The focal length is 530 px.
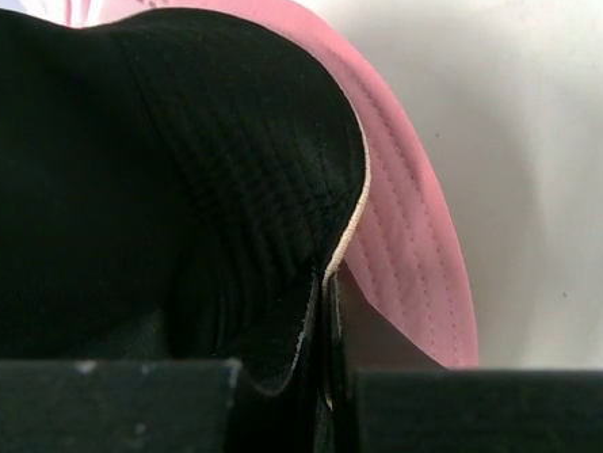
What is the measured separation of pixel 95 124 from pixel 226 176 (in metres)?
0.05

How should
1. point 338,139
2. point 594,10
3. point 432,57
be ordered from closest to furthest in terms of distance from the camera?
point 338,139
point 594,10
point 432,57

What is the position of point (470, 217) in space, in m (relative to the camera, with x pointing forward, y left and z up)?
(0.247, -0.080, 0.004)

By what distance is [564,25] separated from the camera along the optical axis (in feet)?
0.71

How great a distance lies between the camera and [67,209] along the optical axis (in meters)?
0.16

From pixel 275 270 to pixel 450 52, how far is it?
0.544 ft

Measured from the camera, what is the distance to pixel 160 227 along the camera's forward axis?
0.558 feet

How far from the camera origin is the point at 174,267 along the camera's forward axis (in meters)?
0.17

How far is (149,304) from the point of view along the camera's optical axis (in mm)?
163

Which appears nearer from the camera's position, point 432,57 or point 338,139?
point 338,139

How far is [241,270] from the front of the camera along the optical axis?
0.17 meters

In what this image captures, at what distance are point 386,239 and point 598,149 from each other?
9.9 cm

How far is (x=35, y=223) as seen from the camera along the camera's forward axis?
155 mm

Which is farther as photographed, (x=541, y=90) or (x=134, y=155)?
(x=541, y=90)

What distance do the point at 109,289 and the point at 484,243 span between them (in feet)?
0.53

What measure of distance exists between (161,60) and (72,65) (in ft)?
0.10

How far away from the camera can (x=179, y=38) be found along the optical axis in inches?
7.05

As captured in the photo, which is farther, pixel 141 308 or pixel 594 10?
pixel 594 10

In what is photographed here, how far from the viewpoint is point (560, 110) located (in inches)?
8.43

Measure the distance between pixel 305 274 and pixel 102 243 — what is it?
0.226 ft

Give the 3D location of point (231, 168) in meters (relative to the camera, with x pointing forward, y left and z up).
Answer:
(0.170, 0.022, 0.018)

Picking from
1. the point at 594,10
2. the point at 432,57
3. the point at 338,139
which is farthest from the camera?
the point at 432,57

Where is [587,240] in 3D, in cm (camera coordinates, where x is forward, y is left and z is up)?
(20.1, -11.2, -0.6)
